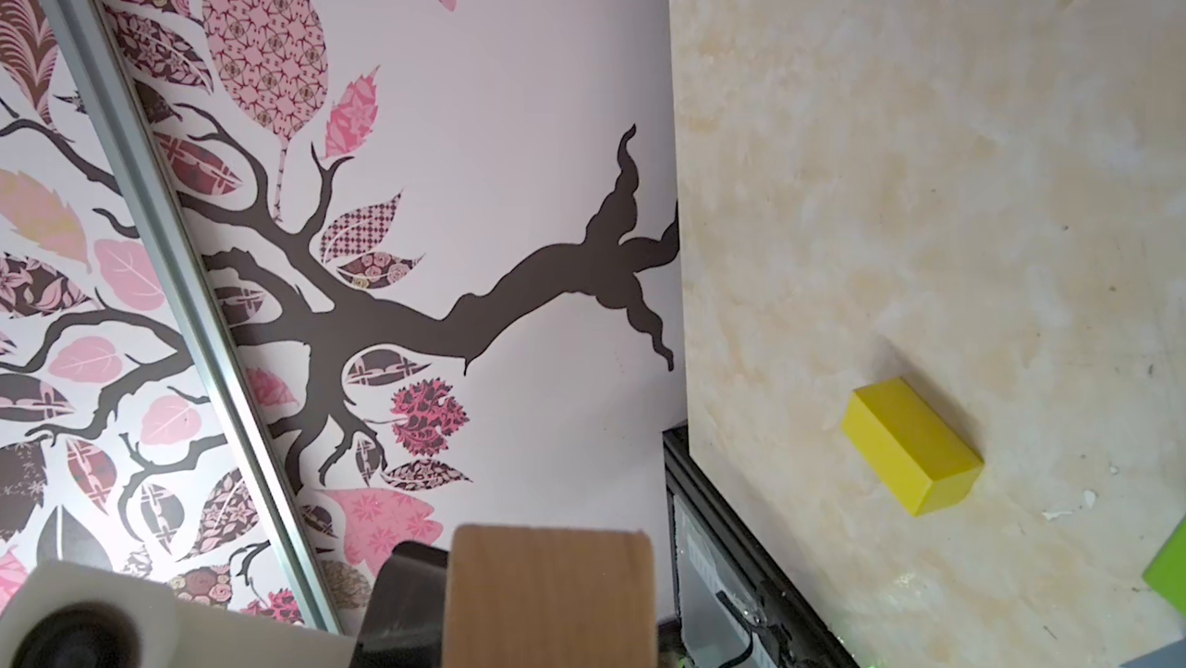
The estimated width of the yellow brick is 0.040m.
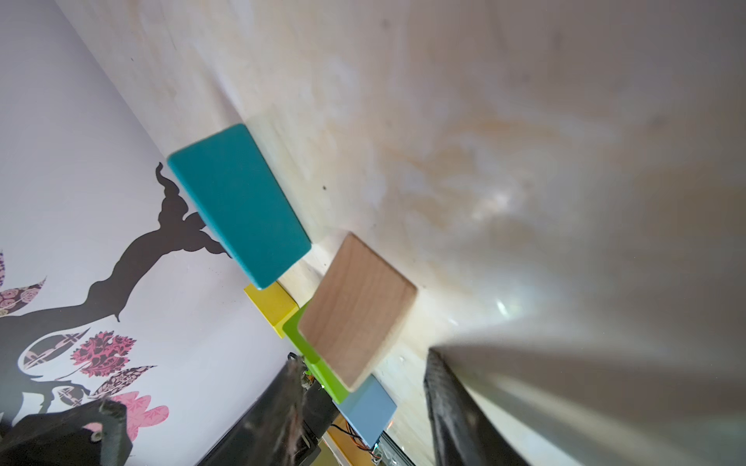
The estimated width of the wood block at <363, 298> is 0.028m.
